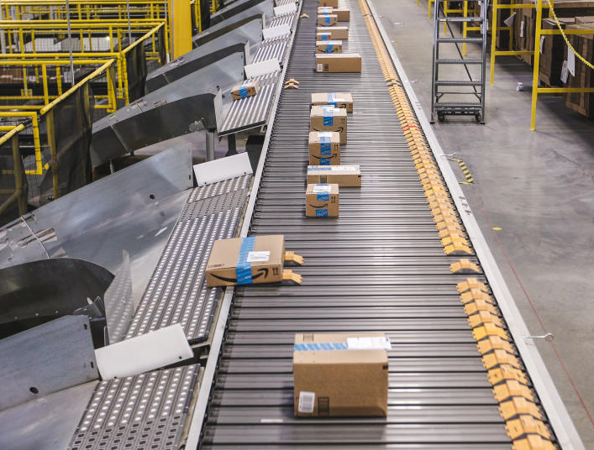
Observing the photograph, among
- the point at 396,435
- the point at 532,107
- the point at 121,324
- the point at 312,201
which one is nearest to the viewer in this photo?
the point at 396,435

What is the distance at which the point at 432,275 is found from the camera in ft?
13.2

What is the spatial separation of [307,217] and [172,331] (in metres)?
1.63

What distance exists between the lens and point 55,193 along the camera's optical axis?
8.38 m

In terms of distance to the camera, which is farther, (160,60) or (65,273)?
(160,60)

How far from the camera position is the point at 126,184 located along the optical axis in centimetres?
665

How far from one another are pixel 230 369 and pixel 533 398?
1218 mm

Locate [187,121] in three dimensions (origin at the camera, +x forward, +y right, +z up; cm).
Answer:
(916, -126, 119)

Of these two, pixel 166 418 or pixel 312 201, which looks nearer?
pixel 166 418

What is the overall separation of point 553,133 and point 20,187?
799 cm

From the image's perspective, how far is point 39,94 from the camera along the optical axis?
11.0 metres

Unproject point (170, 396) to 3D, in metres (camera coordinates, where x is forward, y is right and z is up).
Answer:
(3.13, -0.50, -0.68)

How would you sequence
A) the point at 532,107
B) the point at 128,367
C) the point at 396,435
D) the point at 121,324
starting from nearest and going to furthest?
the point at 396,435 → the point at 128,367 → the point at 121,324 → the point at 532,107

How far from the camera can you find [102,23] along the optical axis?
40.3 feet

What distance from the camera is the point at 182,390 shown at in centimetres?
316

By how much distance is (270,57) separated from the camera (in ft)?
31.9

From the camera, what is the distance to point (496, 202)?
30.1ft

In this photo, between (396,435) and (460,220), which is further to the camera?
(460,220)

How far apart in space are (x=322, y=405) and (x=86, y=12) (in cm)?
1486

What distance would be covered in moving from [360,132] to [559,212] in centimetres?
337

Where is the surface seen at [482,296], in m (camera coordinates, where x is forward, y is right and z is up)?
(3.73, 0.88, -0.34)

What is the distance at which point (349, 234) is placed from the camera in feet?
15.0

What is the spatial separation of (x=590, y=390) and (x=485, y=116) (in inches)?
321
